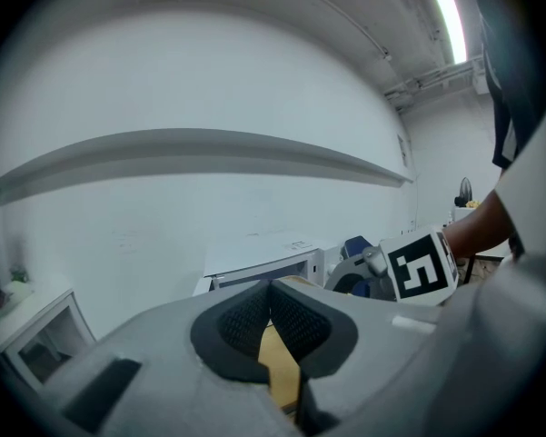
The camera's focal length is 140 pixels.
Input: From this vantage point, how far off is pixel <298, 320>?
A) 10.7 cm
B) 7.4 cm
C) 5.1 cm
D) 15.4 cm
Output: B
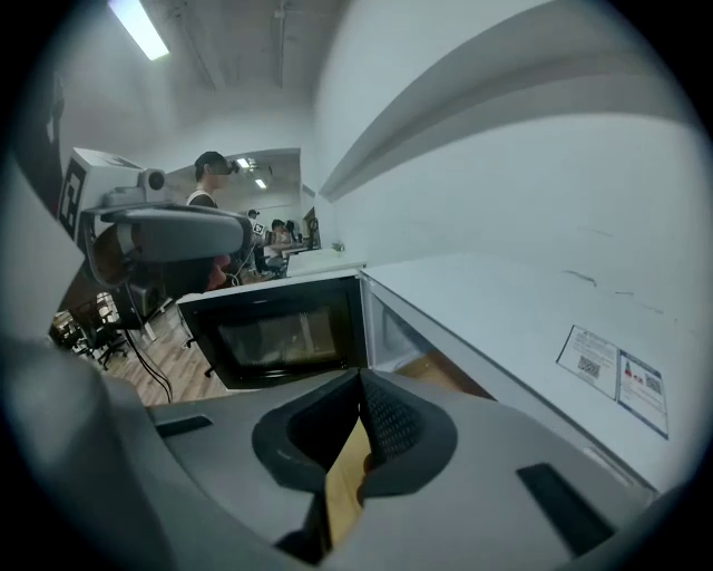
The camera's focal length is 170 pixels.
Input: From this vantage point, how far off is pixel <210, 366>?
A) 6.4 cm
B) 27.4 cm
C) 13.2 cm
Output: B
